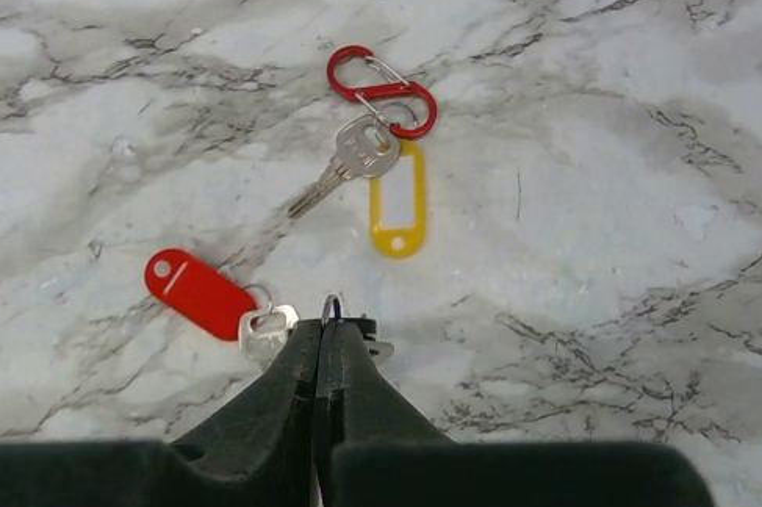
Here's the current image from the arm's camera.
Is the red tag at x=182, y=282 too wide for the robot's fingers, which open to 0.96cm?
Yes
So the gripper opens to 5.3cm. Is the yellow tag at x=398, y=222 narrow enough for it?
Yes
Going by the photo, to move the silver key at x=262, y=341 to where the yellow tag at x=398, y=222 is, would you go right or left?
Right
